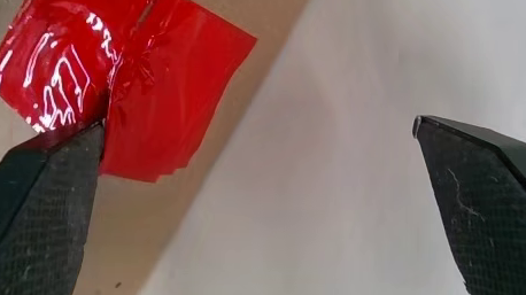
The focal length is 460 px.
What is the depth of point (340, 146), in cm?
14.0
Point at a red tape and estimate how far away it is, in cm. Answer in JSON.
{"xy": [79, 60], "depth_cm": 10.1}
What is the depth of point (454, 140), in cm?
8.6
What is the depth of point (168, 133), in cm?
11.7
